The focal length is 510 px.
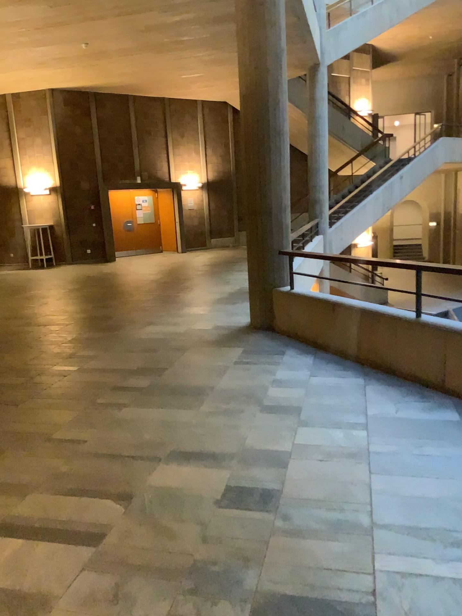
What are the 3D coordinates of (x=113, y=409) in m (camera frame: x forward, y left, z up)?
(3.89, 0.89, -0.82)

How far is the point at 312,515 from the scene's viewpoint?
2.47m

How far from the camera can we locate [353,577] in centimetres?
204

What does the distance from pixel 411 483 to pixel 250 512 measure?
2.87 feet

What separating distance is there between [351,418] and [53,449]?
2.00 meters

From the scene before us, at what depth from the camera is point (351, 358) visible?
4797 millimetres

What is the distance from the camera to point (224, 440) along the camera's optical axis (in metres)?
3.30

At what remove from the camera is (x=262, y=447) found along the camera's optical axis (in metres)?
3.18

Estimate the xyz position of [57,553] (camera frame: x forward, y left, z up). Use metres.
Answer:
(2.29, 0.77, -1.13)

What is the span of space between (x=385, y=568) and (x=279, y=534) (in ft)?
1.58

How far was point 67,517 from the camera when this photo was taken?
256cm

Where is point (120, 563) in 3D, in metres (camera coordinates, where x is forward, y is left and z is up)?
(2.21, 0.47, -1.13)

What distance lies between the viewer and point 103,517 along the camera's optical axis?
2541 millimetres

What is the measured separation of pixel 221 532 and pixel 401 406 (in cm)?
184

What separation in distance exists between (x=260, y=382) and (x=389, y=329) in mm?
1200

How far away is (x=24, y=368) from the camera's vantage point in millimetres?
4949

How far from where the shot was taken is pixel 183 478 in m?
2.86
